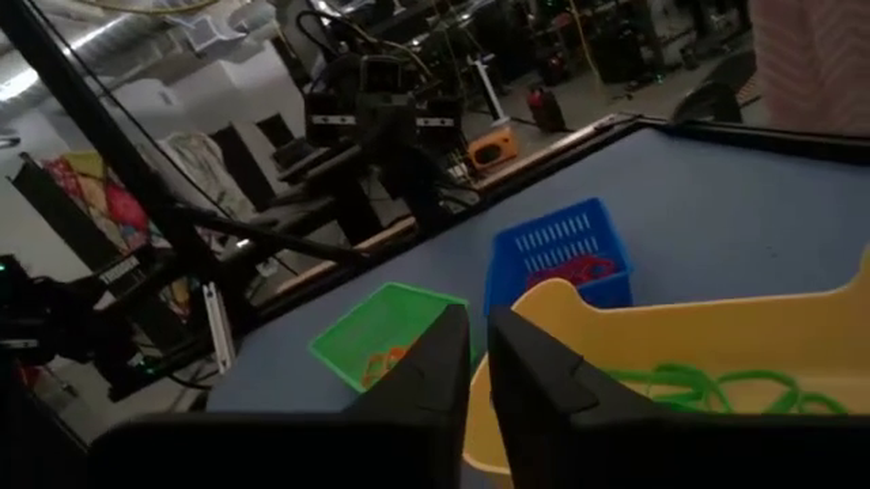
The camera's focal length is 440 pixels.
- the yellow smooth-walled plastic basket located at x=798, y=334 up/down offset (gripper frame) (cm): down: 7.1
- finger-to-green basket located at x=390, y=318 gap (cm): 36.3
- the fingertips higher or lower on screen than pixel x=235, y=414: higher
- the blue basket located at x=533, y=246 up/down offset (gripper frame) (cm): down: 10.4
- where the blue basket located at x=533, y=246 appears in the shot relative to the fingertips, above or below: above
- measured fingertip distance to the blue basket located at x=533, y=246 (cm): 35.7
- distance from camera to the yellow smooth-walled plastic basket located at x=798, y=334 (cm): 23.5
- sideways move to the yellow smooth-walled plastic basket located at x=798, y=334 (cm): right: 18.3
